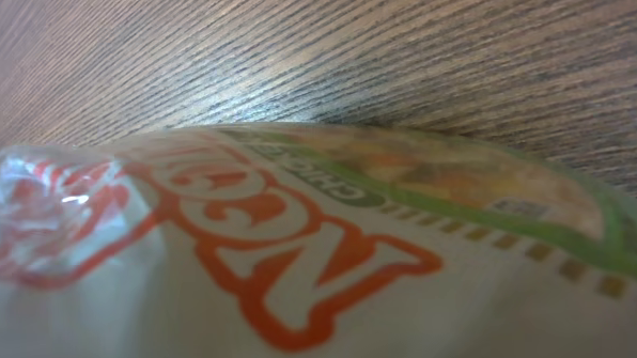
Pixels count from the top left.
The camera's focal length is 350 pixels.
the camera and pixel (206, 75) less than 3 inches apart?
no
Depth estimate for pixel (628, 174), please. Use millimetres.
76 millimetres
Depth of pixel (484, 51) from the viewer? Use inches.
3.4 inches
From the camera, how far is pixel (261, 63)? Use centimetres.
12.3 centimetres
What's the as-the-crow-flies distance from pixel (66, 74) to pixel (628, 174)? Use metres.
0.245 metres
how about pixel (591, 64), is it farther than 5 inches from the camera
no
